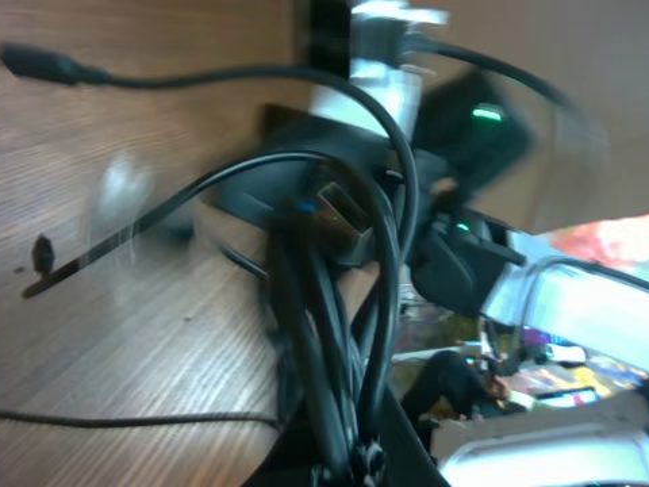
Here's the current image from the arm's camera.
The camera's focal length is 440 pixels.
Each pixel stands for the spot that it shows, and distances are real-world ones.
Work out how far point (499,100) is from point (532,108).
About 57.1 cm.
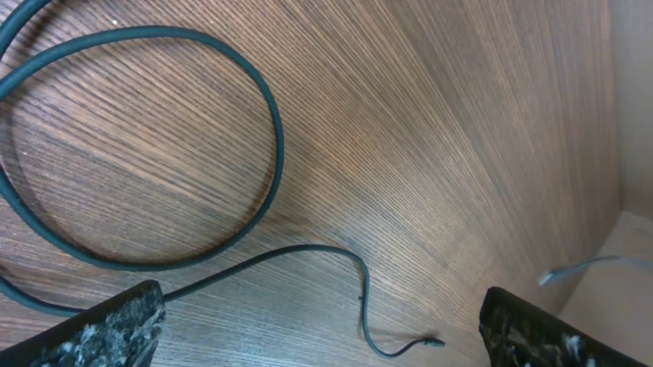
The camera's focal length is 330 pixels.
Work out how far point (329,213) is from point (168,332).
About 11.9 cm.
